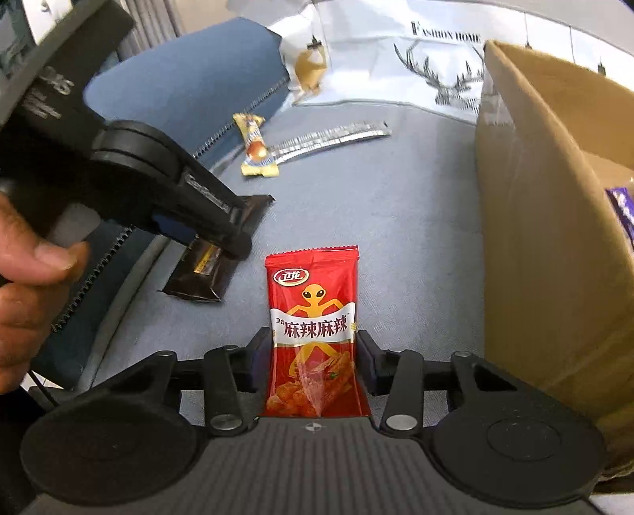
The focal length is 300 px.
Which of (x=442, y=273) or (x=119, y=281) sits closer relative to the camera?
(x=442, y=273)

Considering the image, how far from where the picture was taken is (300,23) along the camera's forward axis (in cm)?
37.3

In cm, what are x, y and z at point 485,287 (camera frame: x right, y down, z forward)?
(11.4, 1.9, 17.8)

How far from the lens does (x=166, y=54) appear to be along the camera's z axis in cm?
24.6

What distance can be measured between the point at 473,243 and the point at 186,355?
22.2 cm

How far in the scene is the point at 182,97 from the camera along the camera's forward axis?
0.255 metres

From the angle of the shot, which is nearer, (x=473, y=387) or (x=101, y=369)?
(x=473, y=387)

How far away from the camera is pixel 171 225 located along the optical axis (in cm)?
19.1

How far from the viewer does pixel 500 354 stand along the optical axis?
0.127 meters

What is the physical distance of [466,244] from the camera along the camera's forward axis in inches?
8.04

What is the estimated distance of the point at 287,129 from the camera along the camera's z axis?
0.369m

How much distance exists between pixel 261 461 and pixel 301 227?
20.4cm

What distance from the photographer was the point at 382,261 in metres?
0.206

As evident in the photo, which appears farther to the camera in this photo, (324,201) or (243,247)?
(324,201)

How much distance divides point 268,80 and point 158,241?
11.93 inches

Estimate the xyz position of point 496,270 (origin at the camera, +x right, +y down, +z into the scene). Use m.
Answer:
(0.111, 0.007, 0.161)

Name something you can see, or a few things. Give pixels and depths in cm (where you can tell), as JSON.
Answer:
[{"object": "purple packet", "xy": [623, 210]}, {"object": "red spicy snack packet", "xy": [311, 314], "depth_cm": 14.2}]

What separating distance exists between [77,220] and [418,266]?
0.205 m
